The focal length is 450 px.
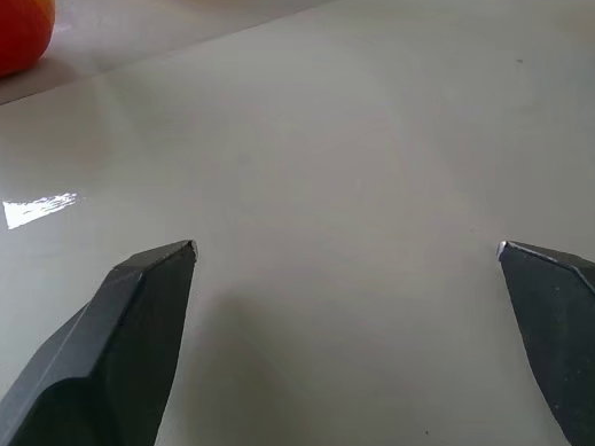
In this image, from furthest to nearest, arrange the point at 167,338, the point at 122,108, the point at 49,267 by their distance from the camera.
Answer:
the point at 122,108 > the point at 49,267 > the point at 167,338

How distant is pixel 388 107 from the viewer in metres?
0.154

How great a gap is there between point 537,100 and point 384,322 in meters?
0.102

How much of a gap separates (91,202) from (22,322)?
42 mm

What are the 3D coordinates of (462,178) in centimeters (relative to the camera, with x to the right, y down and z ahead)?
(4.7, -1.3, 12.8)

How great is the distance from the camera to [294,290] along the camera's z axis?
11.1 centimetres

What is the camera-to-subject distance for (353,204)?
0.126m

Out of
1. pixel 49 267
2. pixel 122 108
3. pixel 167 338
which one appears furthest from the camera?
pixel 122 108

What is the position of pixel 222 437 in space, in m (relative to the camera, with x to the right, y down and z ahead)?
(-0.015, 0.042, 0.088)

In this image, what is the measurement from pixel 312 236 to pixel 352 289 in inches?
0.76

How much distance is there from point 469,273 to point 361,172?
1.75 inches

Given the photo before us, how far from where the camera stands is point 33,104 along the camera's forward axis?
183 mm

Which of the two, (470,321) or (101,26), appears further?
(101,26)

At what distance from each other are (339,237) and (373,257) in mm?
11

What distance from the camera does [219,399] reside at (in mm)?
93

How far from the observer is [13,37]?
0.172 m

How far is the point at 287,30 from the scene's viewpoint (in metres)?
0.199

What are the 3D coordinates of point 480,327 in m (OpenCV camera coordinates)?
(0.041, 0.023, 0.099)

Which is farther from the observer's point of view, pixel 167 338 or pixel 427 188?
pixel 427 188

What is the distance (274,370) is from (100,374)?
0.146 ft

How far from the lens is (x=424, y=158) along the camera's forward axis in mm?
136

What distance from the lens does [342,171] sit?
136 millimetres
